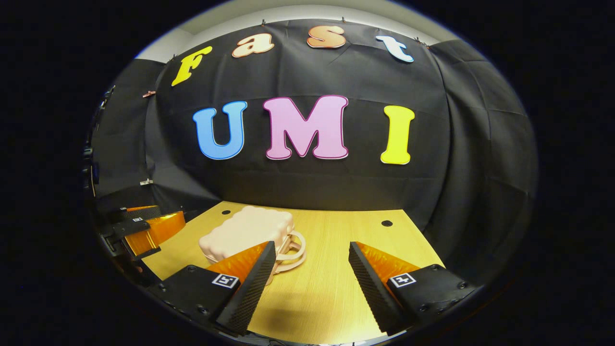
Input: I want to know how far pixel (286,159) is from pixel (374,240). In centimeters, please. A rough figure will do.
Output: 56 cm
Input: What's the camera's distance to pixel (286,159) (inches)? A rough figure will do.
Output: 27 in
